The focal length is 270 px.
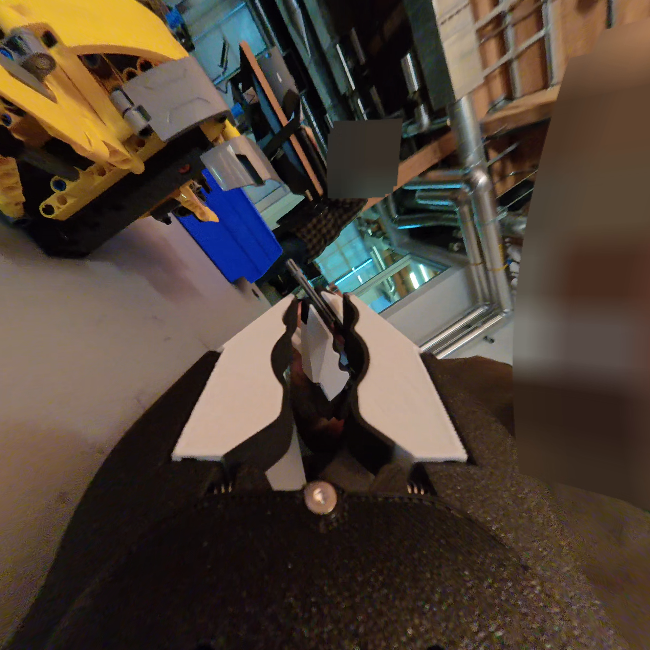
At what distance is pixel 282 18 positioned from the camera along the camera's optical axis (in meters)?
4.413

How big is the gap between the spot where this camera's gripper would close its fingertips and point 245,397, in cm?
8.6

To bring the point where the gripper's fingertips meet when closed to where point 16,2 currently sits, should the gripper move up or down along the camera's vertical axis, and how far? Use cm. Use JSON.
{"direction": "up", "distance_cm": 8.3}

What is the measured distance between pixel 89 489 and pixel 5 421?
5.3 cm

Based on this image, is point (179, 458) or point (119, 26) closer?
point (179, 458)

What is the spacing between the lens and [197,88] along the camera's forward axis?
4.49 inches

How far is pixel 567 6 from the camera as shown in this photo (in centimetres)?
192.0

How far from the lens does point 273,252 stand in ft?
1.427

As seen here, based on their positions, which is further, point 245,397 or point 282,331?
point 282,331

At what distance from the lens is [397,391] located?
8.0 centimetres

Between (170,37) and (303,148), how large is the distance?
1.626 metres

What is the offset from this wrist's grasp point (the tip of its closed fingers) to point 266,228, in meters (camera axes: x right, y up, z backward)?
(-0.089, 0.133, -0.262)

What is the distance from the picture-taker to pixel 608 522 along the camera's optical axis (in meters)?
0.211

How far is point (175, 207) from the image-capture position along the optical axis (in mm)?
200

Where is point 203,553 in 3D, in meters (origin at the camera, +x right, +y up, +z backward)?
(-0.020, -0.038, -0.045)

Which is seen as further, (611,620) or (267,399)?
(611,620)

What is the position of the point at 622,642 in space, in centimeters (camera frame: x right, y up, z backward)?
(16.7, -17.8, -15.3)

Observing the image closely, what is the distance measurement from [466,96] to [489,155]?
0.840m

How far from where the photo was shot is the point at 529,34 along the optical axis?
2.197m

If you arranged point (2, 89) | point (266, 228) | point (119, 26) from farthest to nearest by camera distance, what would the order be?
point (266, 228) → point (119, 26) → point (2, 89)

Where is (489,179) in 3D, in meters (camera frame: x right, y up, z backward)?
(1.366, 1.211, -2.270)

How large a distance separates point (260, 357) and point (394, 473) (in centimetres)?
5.4

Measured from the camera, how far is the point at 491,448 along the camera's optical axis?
0.065m

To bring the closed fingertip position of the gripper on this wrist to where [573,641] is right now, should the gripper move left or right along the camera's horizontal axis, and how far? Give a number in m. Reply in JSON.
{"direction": "right", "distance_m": 0.034}

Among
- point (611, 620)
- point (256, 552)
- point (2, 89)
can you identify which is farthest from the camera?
point (611, 620)

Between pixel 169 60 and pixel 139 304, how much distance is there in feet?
0.466
